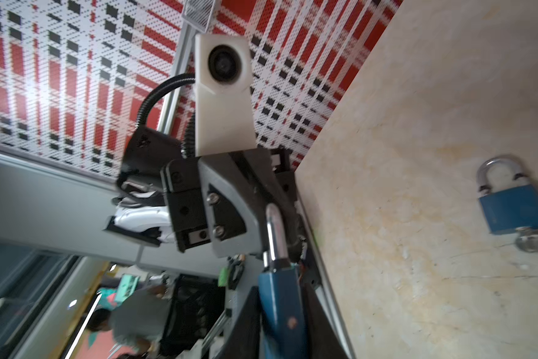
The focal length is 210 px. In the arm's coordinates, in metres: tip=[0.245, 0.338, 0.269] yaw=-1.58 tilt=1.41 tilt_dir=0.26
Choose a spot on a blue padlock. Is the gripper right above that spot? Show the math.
Blue padlock: at (283, 313)
Going straight down, the gripper lands at: (510, 348)
Gap right in the image ≈ 0.022 m, ignoring height (the point only appears left of the landing spot because of the viewpoint)
Gap up in the image ≈ -0.012 m, ignoring height (the point only appears above the landing spot because of the viewpoint)
Image right, in the arm's axes = (cos(yaw), sin(yaw)) = (cos(-1.58), sin(-1.58)) = (-0.009, -1.000)
Image up, in the arm's axes = (-sin(yaw), cos(yaw)) = (1.000, -0.009)
Move = gap right * image right + gap up * image up = 0.022 * (-0.009, -1.000) + (-0.012) * (1.000, -0.009) = (-0.012, -0.022) m
Target = tip + move = (0.245, 0.338) + (-0.012, -0.022) = (0.233, 0.316) m
Distance to move = sqrt((-0.012)^2 + (-0.022)^2) = 0.025 m
Lined up (within 0.02 m)? 0.025 >= 0.02, so no
